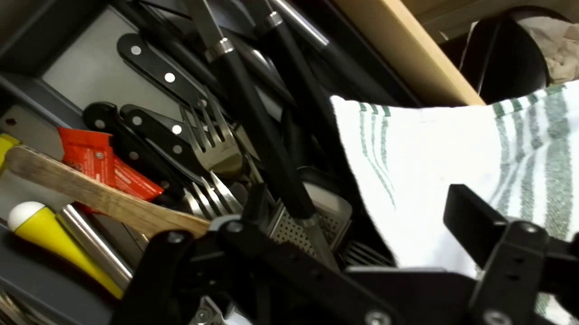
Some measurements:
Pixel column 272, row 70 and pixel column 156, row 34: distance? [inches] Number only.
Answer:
4.1
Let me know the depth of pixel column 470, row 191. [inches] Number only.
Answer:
5.8
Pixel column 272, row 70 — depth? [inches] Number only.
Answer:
10.3
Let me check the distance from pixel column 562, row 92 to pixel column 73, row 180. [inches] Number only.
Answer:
14.4
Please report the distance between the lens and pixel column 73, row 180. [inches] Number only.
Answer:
10.3
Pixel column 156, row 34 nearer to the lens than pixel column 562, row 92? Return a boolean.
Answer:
false
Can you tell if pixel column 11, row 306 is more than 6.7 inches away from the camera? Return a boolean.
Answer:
true
